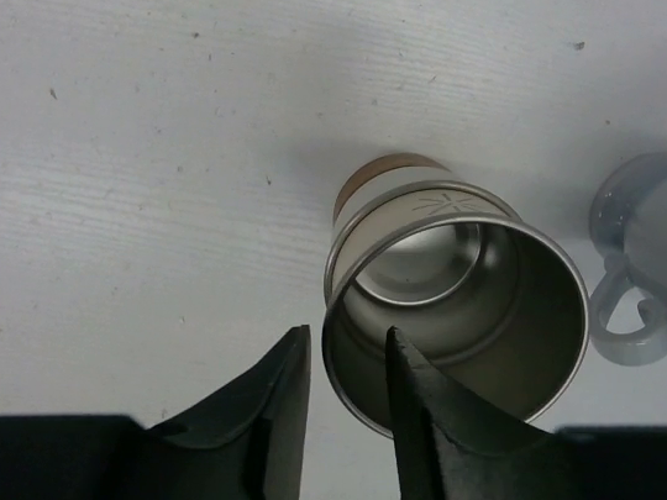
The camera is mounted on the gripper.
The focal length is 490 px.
1. Along the viewing direction, how far away is the surface at (523, 9)?
A) 33 cm B) 22 cm C) 79 cm D) 51 cm
B
2. Find which of the surface at (19, 320) and the surface at (363, 238) lies farther from the camera.
A) the surface at (363, 238) B) the surface at (19, 320)
B
3. Which one is farther, camera-wise: the surface at (126, 385) or the surface at (492, 354)?
A) the surface at (492, 354) B) the surface at (126, 385)
B
4. Along the viewing direction, how far away is the surface at (661, 31)?
A) 48 cm B) 104 cm C) 22 cm
C
5. What depth would a depth sensor at the camera report for the surface at (237, 193)?
A) 25 cm B) 117 cm C) 70 cm D) 41 cm
A
6. Checking: how far is the surface at (492, 354) from the surface at (126, 385)?
A) 22 cm B) 12 cm
A
